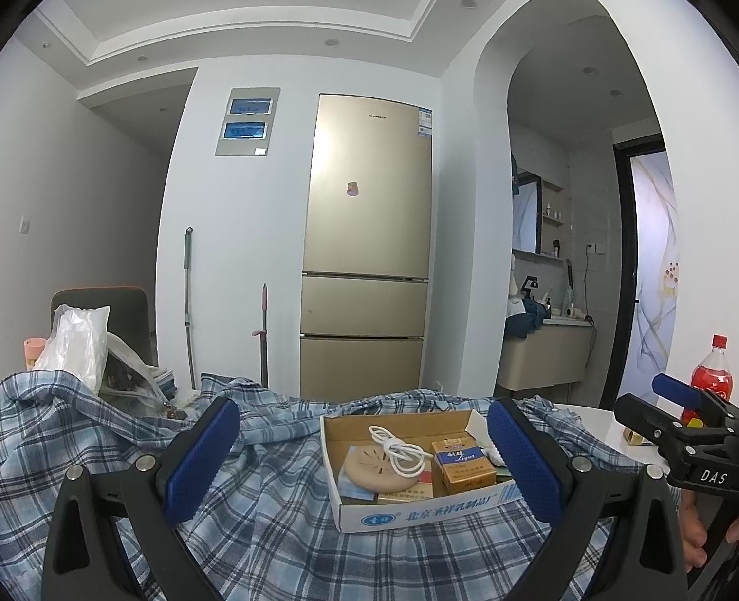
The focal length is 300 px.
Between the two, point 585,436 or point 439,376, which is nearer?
point 585,436

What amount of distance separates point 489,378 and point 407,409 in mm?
1163

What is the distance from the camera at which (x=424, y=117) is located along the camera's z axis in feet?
3.89

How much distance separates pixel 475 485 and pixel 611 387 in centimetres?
207.5

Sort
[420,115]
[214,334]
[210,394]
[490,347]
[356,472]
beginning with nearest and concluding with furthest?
1. [356,472]
2. [210,394]
3. [420,115]
4. [490,347]
5. [214,334]

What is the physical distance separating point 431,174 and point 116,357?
4.173 ft

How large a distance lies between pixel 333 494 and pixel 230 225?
1.62m

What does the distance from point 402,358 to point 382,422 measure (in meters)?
0.87

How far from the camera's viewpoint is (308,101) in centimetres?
154.6

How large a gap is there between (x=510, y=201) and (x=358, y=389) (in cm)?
120.9

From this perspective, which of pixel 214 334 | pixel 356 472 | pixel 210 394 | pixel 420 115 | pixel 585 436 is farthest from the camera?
pixel 214 334

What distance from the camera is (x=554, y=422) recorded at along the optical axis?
1.254 feet

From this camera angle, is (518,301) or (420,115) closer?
(420,115)

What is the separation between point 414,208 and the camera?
1.21 m

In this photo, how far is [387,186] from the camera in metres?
1.18

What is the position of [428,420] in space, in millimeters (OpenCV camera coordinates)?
(89, 179, 418)

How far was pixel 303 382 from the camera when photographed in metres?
1.19

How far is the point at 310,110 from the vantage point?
155.4 cm

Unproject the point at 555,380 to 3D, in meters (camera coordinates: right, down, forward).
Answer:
(1.163, 0.488, 1.561)

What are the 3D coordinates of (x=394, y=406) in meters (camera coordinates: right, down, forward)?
(0.042, 0.173, 0.469)

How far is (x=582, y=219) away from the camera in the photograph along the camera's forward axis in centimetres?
186.5

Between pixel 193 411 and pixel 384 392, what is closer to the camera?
pixel 193 411

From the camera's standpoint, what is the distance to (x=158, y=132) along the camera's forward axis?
221.1cm
